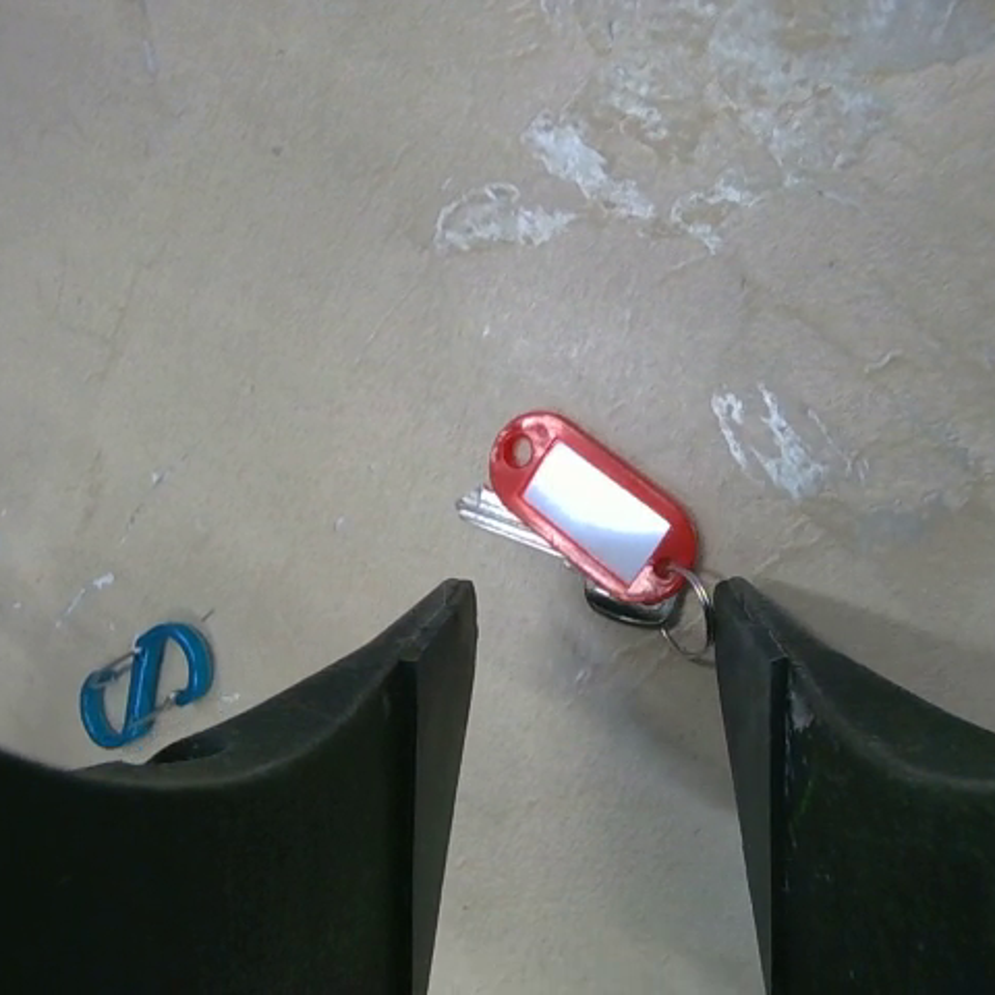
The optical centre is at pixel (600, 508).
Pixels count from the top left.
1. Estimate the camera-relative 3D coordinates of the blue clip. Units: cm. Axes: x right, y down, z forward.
-12.1, 4.1, 21.4
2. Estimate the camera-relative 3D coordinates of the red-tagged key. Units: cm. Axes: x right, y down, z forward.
0.2, 0.3, 16.1
